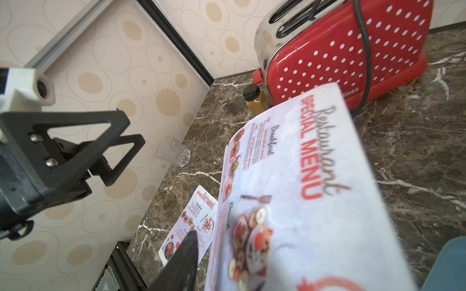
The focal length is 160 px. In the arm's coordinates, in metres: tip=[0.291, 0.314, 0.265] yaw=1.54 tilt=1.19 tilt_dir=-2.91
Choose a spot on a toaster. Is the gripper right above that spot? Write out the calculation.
Toaster: pixel (311, 52)
Where the gripper would land: (319, 263)
Offset right in the picture ≈ 0.093 m (measured parallel to the ground, though from here the point appears left of the landing spot)
Offset up in the picture ≈ 0.247 m
Picture right, in the arm's axes = (cos(yaw), sin(yaw)) = (cos(1.54), sin(1.54)) = (0.031, 1.000)
Picture up, in the arm's axes = (-sin(yaw), cos(yaw)) = (-1.000, 0.031)
Move = offset right · picture right + offset up · picture up = 0.093 · (0.031, 1.000) + 0.247 · (-1.000, 0.031) = (-0.244, 0.101) m
Goal = tip + move = (0.291, 0.314) + (-0.244, 0.101) = (0.047, 0.415) m
Length of the move = √((-0.244)² + 0.101²) = 0.264 m
Lined up (within 0.02 m)? 0.264 ≥ 0.02, so no
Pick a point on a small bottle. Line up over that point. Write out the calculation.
Small bottle: pixel (254, 96)
Where the gripper would land: (319, 263)
Offset right in the picture ≈ -0.035 m
Offset up in the picture ≈ 0.310 m
Picture right, in the arm's axes = (cos(yaw), sin(yaw)) = (cos(1.54), sin(1.54)) = (0.031, 1.000)
Picture up, in the arm's axes = (-sin(yaw), cos(yaw)) = (-1.000, 0.031)
Move = offset right · picture right + offset up · picture up = -0.035 · (0.031, 1.000) + 0.310 · (-1.000, 0.031) = (-0.311, -0.025) m
Goal = tip + move = (0.291, 0.314) + (-0.311, -0.025) = (-0.020, 0.289) m
Length of the move = √((-0.311)² + (-0.025)²) = 0.312 m
Lined up before moving (within 0.02 m)? 0.312 ≥ 0.02, so no
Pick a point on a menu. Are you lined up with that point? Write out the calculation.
Menu: pixel (196, 218)
Where the gripper would land: (319, 263)
Offset right in the picture ≈ -0.280 m
Offset up in the picture ≈ 0.100 m
Picture right, in the arm's axes = (cos(yaw), sin(yaw)) = (cos(1.54), sin(1.54)) = (0.031, 1.000)
Picture up, in the arm's axes = (-sin(yaw), cos(yaw)) = (-1.000, 0.031)
Move = offset right · picture right + offset up · picture up = -0.280 · (0.031, 1.000) + 0.100 · (-1.000, 0.031) = (-0.109, -0.277) m
Goal = tip + move = (0.291, 0.314) + (-0.109, -0.277) = (0.182, 0.037) m
Length of the move = √((-0.109)² + (-0.277)²) = 0.298 m
Lined up (within 0.02 m)? 0.298 ≥ 0.02, so no
